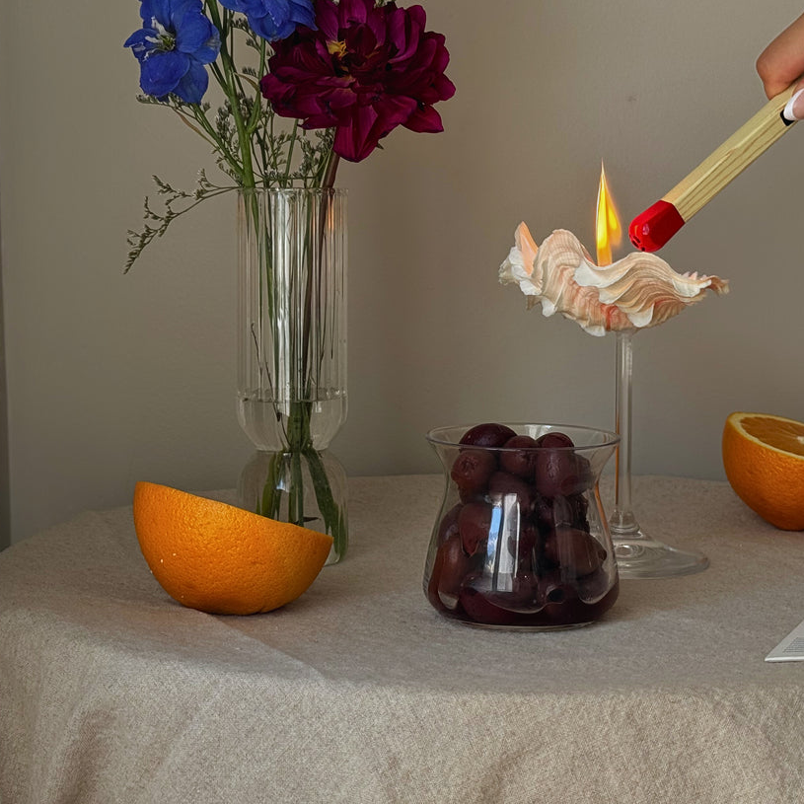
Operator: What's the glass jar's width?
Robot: Just about 8.3cm.
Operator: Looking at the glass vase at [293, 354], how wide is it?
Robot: Roughly 4.9cm.
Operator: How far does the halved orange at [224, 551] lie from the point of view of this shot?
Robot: Approximately 74.4cm.
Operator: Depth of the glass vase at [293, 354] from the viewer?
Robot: Roughly 84.1cm.
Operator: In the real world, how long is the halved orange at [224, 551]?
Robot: I'd put the halved orange at [224, 551] at 7.8cm.
